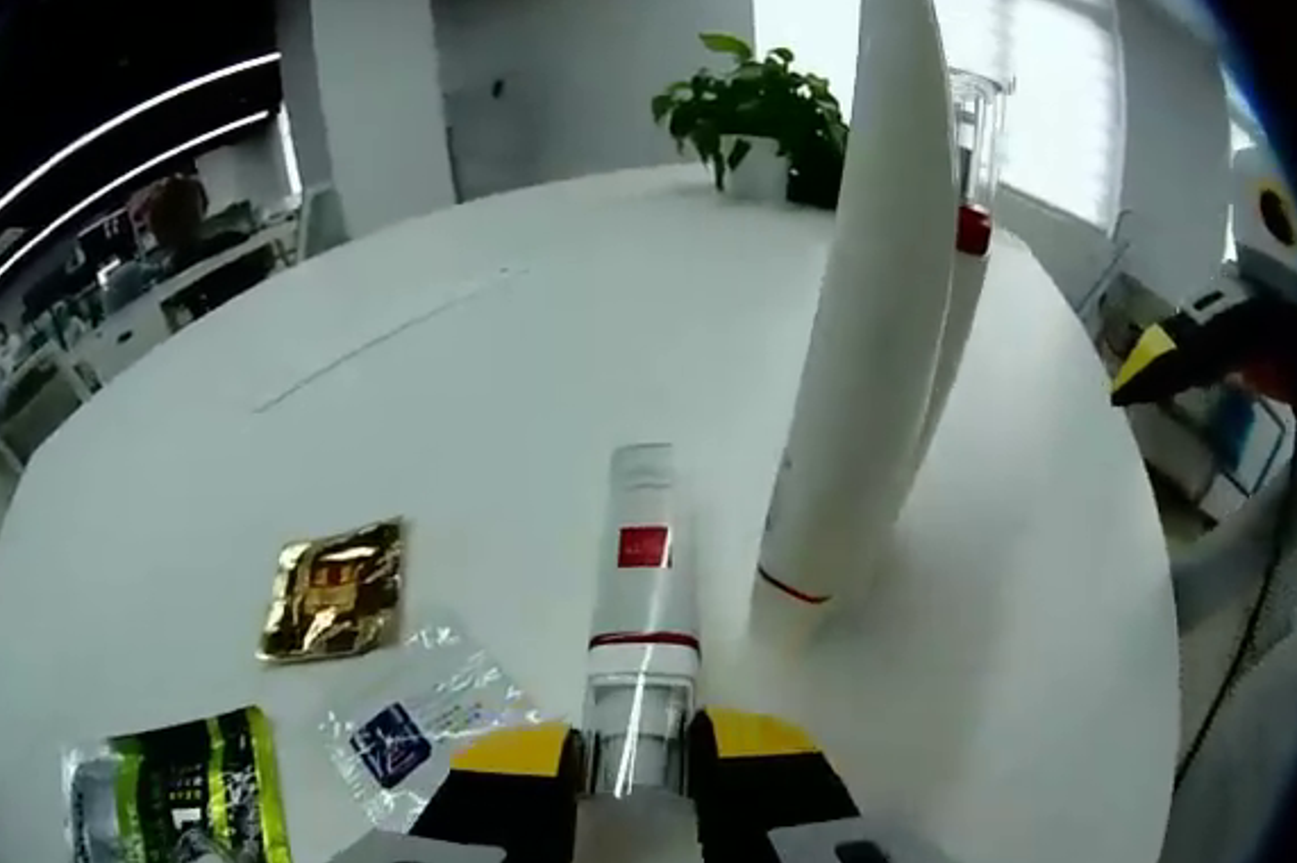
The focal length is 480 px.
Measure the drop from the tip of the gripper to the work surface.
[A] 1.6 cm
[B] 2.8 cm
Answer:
[A]
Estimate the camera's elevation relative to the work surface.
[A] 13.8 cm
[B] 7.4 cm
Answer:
[A]
